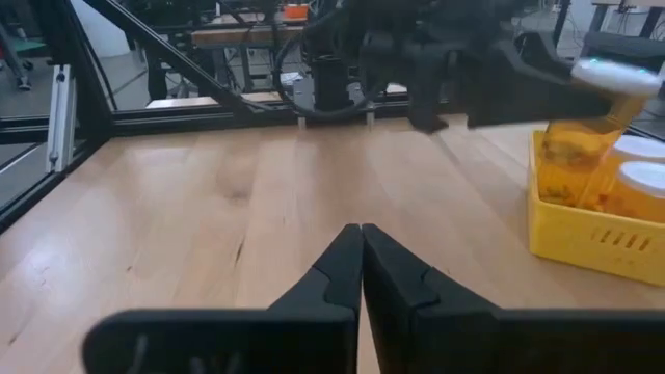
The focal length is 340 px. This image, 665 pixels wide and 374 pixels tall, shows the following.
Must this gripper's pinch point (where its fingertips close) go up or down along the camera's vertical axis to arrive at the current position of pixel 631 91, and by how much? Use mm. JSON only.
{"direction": "up", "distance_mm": 72}

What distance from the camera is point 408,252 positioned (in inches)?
3.16

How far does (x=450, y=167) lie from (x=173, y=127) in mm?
411

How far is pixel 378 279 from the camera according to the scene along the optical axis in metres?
0.08

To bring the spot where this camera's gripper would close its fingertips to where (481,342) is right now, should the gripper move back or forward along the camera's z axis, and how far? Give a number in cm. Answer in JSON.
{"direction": "back", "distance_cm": 7.1}

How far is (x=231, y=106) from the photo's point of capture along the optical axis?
1.674 feet

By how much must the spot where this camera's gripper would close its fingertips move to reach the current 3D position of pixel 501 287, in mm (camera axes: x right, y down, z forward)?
(114, 56, 132)

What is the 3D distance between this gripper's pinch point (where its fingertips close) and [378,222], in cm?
20.5

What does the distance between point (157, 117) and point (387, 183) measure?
1.261 feet

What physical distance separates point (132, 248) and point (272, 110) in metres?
0.30

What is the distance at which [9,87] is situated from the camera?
3.38 meters

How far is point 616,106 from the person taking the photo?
0.20 m

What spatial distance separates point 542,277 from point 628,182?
92mm

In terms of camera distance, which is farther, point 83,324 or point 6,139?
point 6,139

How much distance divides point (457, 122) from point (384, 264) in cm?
49.8

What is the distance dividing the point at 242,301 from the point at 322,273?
19.1cm

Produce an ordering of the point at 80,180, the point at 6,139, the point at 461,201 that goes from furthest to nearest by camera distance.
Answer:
the point at 6,139 → the point at 80,180 → the point at 461,201

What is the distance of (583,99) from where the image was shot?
7.98 inches

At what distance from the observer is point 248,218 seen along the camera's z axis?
0.32 metres

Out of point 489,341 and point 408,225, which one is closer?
point 489,341

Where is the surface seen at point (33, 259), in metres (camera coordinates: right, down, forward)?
(-0.255, 0.064, 0.281)

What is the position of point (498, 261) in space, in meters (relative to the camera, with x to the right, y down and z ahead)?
(0.134, 0.061, 0.264)

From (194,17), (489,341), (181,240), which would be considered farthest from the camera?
(194,17)

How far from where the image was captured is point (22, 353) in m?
0.21

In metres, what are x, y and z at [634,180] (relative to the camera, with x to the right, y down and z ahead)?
(0.217, -0.003, 0.234)

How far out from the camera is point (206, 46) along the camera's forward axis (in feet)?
4.84

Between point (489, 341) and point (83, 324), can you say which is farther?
point (83, 324)
